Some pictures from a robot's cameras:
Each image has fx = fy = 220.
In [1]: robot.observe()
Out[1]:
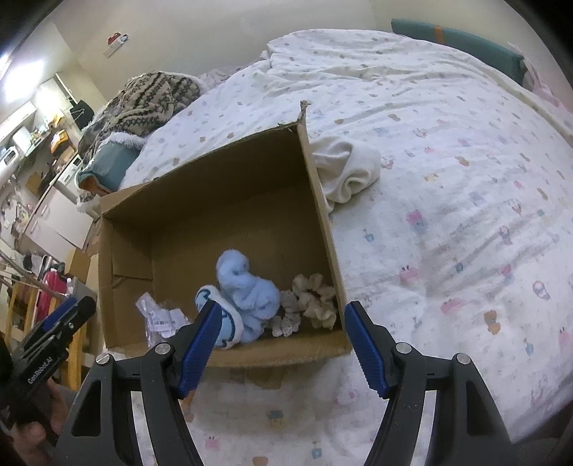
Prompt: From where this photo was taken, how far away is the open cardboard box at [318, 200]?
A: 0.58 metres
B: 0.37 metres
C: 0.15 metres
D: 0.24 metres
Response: C

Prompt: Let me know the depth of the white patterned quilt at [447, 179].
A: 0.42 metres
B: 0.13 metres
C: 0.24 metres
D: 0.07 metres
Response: C

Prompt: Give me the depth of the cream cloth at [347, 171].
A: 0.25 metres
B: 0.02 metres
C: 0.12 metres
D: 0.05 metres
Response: A

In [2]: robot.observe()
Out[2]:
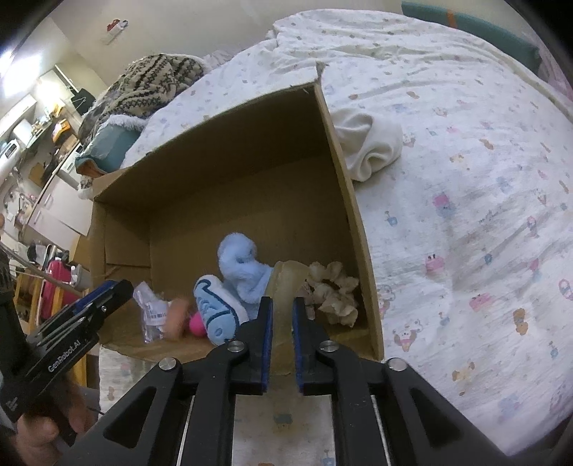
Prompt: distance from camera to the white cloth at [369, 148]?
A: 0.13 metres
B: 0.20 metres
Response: B

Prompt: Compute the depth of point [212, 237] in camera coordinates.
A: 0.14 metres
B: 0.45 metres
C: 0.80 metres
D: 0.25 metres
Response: D

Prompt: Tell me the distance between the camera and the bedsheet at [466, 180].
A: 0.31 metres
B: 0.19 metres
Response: B

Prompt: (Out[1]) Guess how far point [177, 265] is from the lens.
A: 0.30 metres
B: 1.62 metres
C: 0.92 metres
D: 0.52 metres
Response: A

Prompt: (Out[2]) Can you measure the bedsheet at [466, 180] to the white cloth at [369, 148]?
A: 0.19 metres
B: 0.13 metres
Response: B

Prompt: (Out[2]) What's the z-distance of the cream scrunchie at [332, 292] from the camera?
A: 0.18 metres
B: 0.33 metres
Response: A

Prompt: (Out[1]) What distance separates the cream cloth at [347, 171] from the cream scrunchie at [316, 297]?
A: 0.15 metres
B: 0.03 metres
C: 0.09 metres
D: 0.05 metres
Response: A

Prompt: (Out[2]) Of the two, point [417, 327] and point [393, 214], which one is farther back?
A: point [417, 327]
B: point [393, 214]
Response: B

